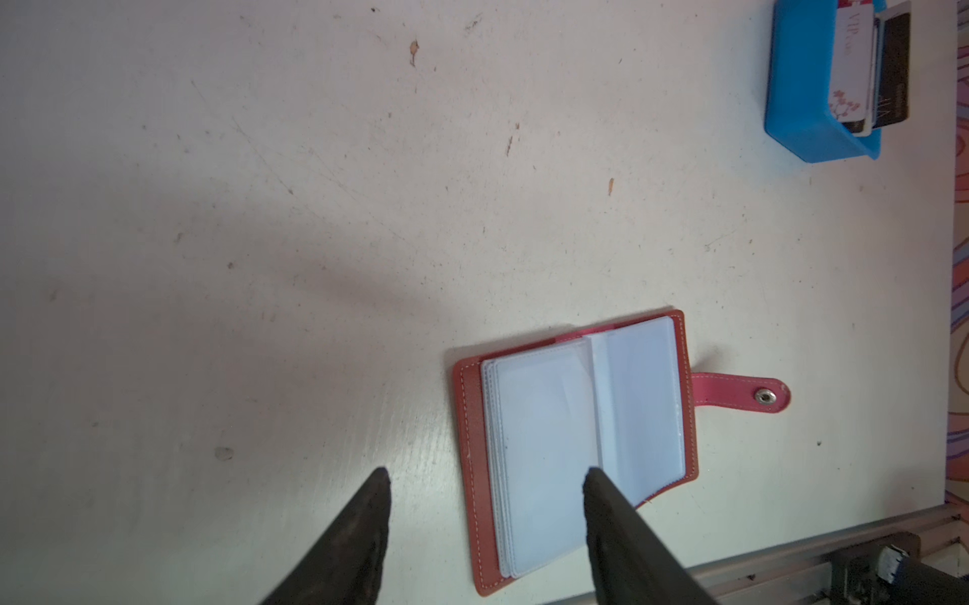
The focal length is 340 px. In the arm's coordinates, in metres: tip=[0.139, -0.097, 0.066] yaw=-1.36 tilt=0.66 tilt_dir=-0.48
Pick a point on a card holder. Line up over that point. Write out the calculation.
Card holder: pixel (577, 419)
Going straight down, the gripper lands at: (423, 427)
Gap right in the image ≈ 0.072 m
Gap up in the image ≈ -0.002 m
Image right, in the arm's axes = (cos(yaw), sin(yaw)) = (cos(-1.36), sin(-1.36)) = (0.209, -0.978)
Image up, in the arm's axes = (-sin(yaw), cos(yaw)) = (0.978, 0.209)
Move = gap right × image right + gap up × image up = 0.072 × (0.209, -0.978) + (-0.002) × (0.978, 0.209) = (0.013, -0.071) m
Target = tip + move = (0.139, -0.097) + (0.013, -0.071) = (0.152, -0.168) m
Distance to move = √(0.013² + (-0.071)²) = 0.072 m
Lined up already (within 0.02 m)? 0.072 ≥ 0.02, so no
